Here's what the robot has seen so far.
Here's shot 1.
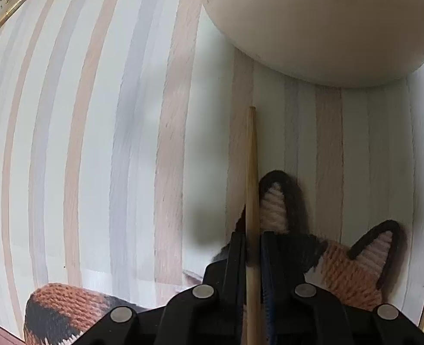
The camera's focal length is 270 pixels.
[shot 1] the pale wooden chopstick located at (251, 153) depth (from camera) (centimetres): 12.9
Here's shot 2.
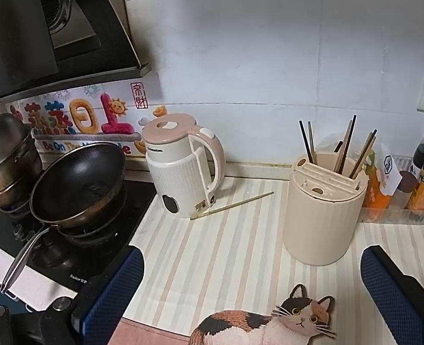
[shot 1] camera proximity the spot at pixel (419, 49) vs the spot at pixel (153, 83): spot at pixel (419, 49)
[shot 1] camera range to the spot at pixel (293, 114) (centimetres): 12.7
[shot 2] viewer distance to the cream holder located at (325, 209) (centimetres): 40.7
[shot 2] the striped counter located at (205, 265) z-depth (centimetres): 56.9
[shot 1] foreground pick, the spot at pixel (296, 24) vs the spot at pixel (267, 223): spot at pixel (296, 24)
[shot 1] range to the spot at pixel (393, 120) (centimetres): 11.7
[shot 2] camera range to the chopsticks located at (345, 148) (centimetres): 46.5
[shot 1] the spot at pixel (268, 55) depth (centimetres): 11.4
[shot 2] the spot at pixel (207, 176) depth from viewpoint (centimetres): 64.7
